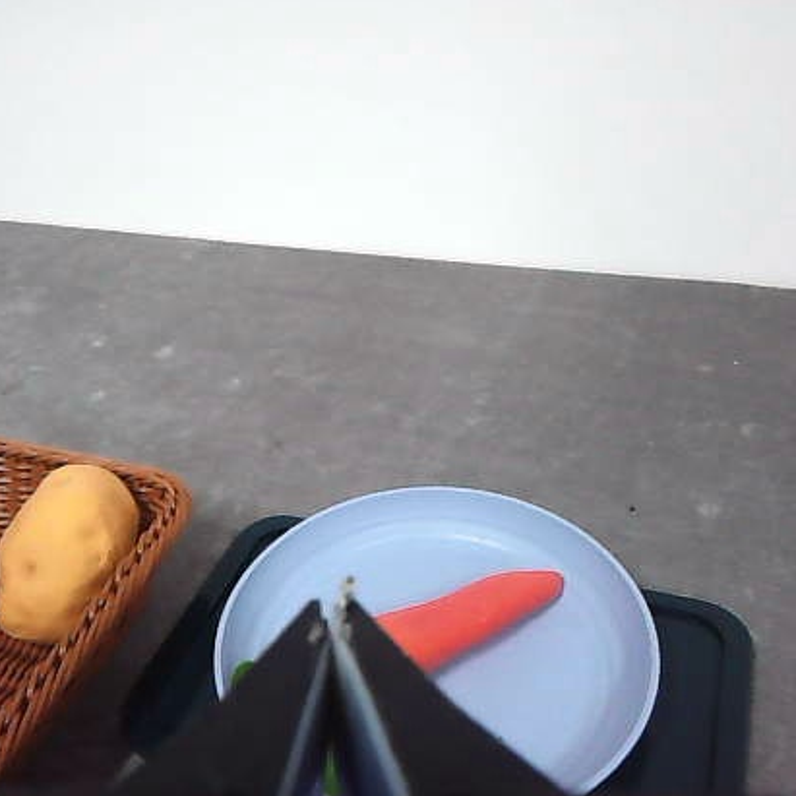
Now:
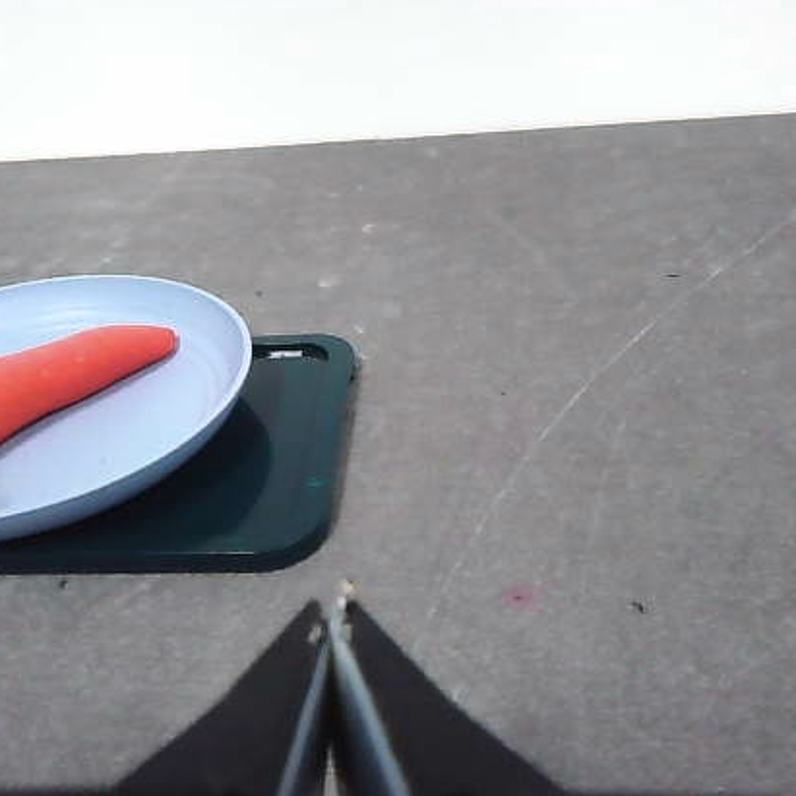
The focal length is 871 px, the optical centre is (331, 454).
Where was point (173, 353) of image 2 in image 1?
[559, 598]
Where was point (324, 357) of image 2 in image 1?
[716, 637]
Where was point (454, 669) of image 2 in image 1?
out of view
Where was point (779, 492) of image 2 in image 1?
out of view
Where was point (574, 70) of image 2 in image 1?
out of view
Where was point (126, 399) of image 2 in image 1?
[516, 651]
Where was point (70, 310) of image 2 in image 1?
[458, 523]
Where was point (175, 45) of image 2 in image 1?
[552, 171]
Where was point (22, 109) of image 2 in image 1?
[386, 210]
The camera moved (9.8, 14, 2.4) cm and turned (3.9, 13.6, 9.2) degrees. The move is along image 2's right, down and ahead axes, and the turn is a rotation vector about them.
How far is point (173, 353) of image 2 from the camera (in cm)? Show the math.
Match in image 1: (559, 598)
Lens distortion: small
With the camera's turn undone = (559, 598) rotated by (-3.9, -13.6, -9.2) degrees = (374, 632)
Disparity in y = 632 − 353 = 279 px
Pixels from centre = 632 − 454 = 178 px
Depth = (focal length × move down − pixels from centre × move ahead) / disparity = (871 × 14 − 178 × 2.4) / 279 = (12194 − 427.2) / 279 = 11766.8 / 279 = 42.2 cm
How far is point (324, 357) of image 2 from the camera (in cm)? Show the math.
Match in image 1: (716, 637)
Lens distortion: small
With the camera's turn undone = (716, 637) rotated by (-3.9, -13.6, -9.2) degrees = (519, 639)
Disparity in y = 639 − 357 = 282 px
Pixels from centre = 639 − 454 = 185 px
Depth = (focal length × move down − pixels from centre × move ahead) / disparity = (871 × 14 − 185 × 2.4) / 282 = (12194 − 444) / 282 = 11750 / 282 = 41.7 cm
